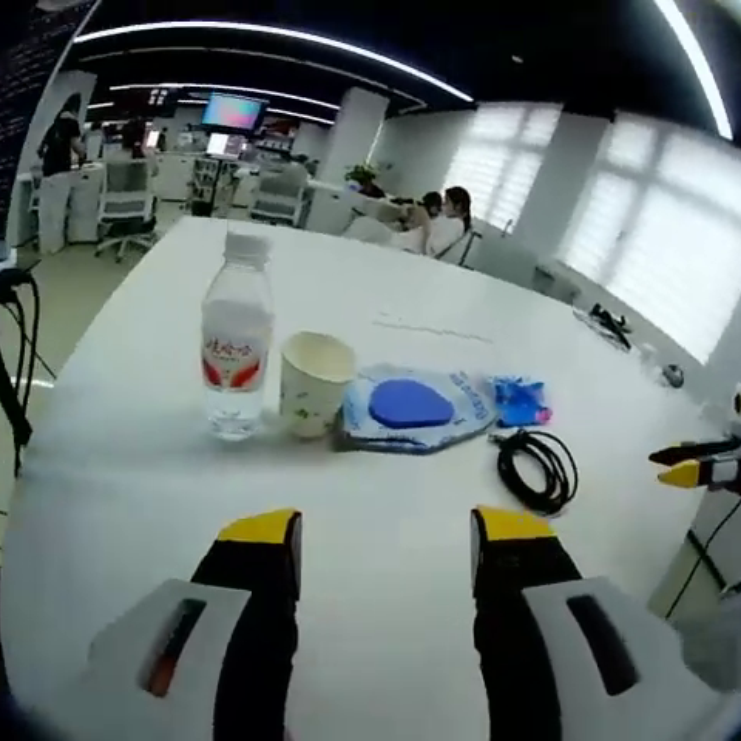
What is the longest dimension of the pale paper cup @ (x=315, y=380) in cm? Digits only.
9.7
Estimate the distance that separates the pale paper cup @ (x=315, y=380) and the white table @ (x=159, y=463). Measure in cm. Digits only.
15.4
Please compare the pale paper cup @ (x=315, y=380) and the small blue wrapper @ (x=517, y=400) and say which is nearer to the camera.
pale paper cup
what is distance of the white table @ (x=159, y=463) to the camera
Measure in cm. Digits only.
21.6
